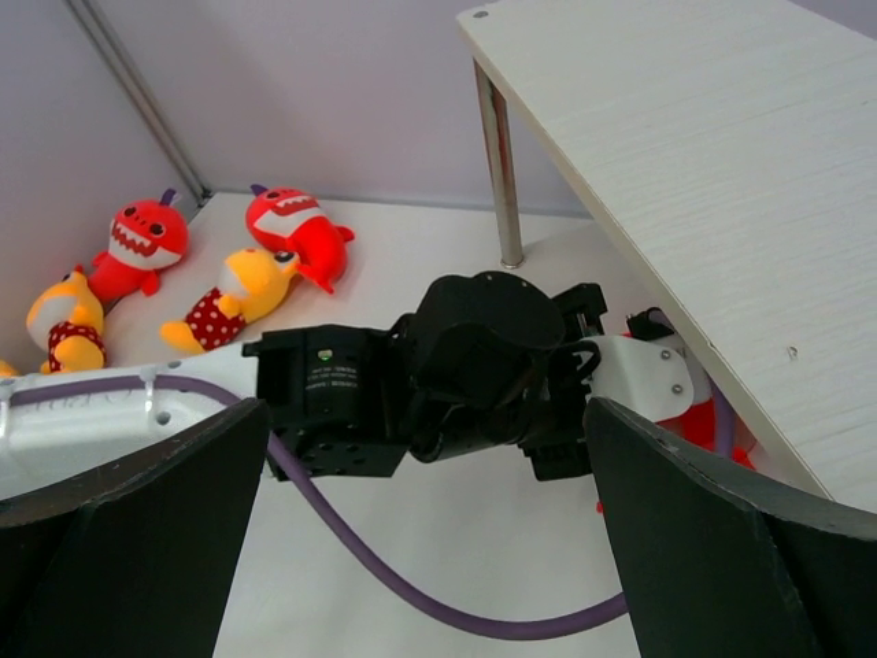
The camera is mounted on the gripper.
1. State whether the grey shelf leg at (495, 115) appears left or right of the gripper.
Right, that's it.
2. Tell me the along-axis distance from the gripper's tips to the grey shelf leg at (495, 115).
Estimated 404 millimetres.
